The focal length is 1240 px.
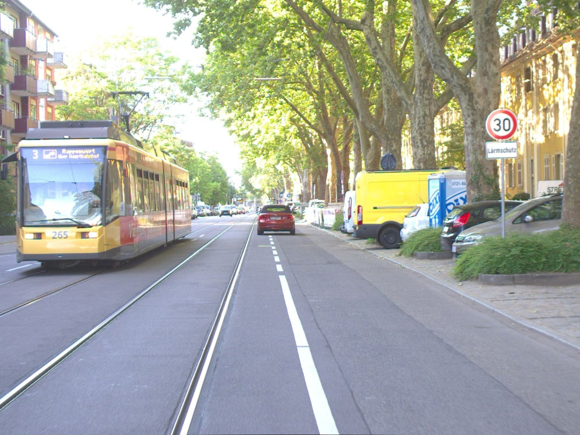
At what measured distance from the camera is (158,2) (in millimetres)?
43364

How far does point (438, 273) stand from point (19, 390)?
1715cm

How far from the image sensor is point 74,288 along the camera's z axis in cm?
2236

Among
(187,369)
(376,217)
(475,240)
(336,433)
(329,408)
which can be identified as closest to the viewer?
(336,433)

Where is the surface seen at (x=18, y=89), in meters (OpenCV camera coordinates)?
(-17.35, -8.12, 79.19)

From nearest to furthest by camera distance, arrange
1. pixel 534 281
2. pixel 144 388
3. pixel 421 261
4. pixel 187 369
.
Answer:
pixel 144 388 < pixel 187 369 < pixel 534 281 < pixel 421 261

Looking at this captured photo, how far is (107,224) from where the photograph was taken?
89.7 feet

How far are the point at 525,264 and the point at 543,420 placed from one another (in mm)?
13644

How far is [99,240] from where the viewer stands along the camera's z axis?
2709 centimetres

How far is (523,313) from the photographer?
1751 centimetres

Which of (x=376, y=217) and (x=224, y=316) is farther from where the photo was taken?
(x=376, y=217)

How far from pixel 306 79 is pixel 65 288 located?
56904 millimetres

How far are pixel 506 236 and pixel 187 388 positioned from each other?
49.2 feet

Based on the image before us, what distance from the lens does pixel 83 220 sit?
89.8 ft

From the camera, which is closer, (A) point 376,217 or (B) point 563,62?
(A) point 376,217

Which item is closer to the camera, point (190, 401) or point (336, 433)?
point (336, 433)

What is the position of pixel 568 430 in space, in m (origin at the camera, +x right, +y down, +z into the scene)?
(1.89, 1.44, 8.43)

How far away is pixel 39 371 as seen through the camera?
37.1 ft

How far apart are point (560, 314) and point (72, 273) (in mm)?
13503

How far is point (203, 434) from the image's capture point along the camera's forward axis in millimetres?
8072

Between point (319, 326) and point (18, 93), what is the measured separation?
67.1 m

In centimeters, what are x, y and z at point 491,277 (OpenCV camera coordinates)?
(361, 106, 2224)

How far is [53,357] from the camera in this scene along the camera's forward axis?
486 inches
